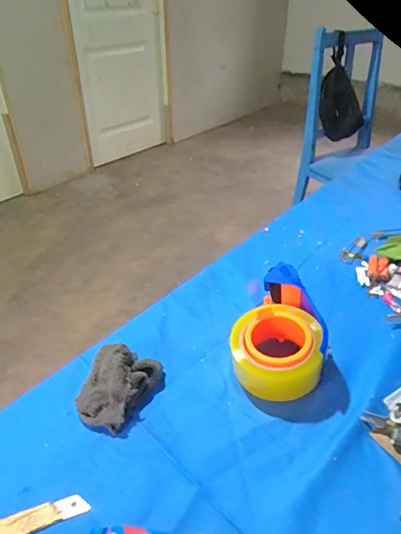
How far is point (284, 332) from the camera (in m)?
0.45
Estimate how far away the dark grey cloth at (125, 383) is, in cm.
44.7
